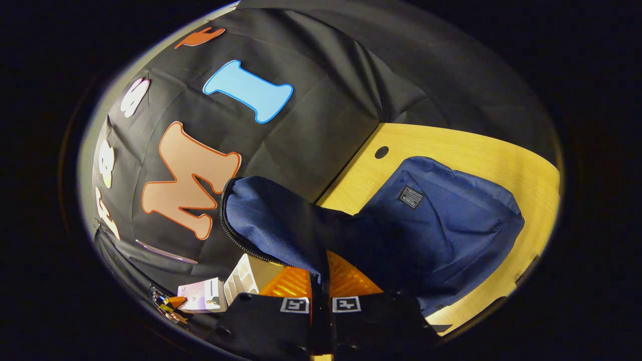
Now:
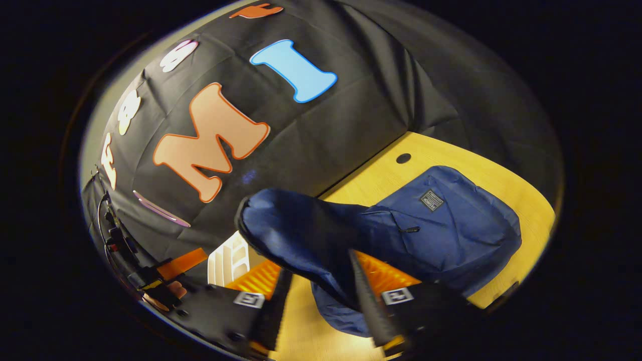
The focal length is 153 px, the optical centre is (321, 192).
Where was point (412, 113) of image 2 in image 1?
[378, 104]
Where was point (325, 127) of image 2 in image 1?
[294, 141]
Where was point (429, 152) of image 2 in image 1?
[406, 140]
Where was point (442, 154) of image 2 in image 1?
[420, 138]
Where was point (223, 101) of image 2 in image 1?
[188, 139]
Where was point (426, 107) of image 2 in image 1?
[391, 94]
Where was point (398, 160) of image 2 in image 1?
[377, 156]
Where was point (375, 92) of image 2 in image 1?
[335, 91]
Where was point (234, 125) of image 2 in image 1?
[206, 160]
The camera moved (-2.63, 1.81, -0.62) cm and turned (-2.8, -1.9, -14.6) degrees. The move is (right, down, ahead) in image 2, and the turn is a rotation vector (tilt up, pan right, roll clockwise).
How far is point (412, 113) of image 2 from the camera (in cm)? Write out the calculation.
Same point in image 1: (378, 104)
Lens distortion: too large to triangulate
Estimated depth ≈ 35.6 cm
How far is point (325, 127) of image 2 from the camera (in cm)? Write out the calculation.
Same point in image 1: (294, 141)
Lens distortion: too large to triangulate
Estimated depth ≈ 36.0 cm
